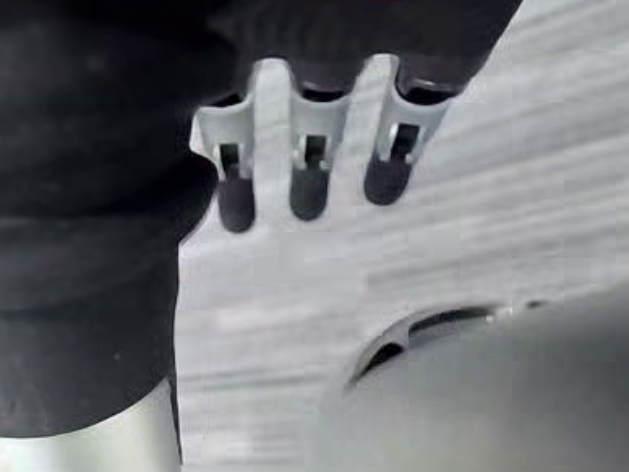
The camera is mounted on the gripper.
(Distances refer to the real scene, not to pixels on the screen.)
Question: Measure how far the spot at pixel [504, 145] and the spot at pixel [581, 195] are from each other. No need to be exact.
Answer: 99 mm

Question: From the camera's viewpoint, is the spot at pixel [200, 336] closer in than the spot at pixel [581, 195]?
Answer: nope

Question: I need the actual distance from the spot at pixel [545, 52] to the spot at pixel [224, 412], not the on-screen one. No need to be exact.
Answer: 586 mm

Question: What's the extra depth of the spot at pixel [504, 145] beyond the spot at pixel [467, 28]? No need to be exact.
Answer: 499 mm

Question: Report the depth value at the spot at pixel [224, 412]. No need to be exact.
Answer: 635 mm

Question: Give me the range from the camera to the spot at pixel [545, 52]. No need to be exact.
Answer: 596 mm

